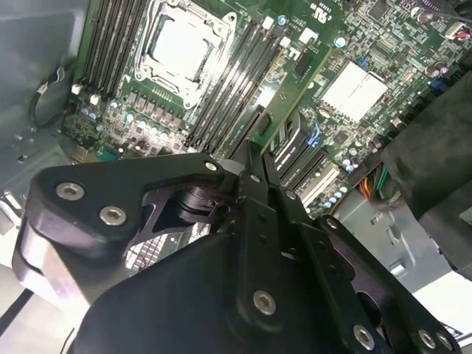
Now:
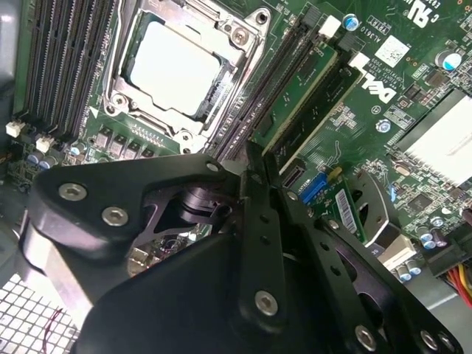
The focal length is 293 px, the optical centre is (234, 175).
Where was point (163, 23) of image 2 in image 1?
[173, 21]
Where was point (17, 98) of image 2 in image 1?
[77, 70]
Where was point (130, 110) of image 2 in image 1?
[152, 76]
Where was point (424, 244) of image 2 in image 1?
[346, 168]
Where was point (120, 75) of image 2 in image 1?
[147, 53]
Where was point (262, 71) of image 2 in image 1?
[233, 50]
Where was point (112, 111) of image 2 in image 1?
[140, 77]
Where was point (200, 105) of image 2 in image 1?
[196, 72]
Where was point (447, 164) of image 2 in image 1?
[348, 107]
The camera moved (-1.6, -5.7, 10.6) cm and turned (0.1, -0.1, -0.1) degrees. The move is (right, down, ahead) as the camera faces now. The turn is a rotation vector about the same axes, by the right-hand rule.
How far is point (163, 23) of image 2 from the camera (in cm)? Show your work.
Same point in image 1: (173, 21)
Lens distortion: small
Corrected for the turn = (173, 21) rotated by (-0.1, 0.1, 0.1) degrees = (174, 22)
Disparity in x = 174 - 163 = 11 px
Pixels from centre = 174 - 234 = -60 px
Depth = (focal length × move right - pixels from centre × move ahead) / disparity = (293 × (-1.6) - (-60) × 10.6) / 11 = (-468.8 - (-636)) / 11 = 167.2 / 11 = 15.2 cm
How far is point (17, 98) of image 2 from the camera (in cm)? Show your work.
Same point in image 1: (77, 70)
Lens distortion: small
Corrected for the turn = (77, 70) rotated by (-0.1, 0.1, 0.1) degrees = (78, 70)
Disparity in x = 78 - 17 = 61 px
Pixels from centre = 78 - 234 = -156 px
Depth = (focal length × move right - pixels from centre × move ahead) / disparity = (293 × (-1.6) - (-156) × 10.6) / 61 = (-468.8 - (-1653.6)) / 61 = 1184.8 / 61 = 19.4 cm
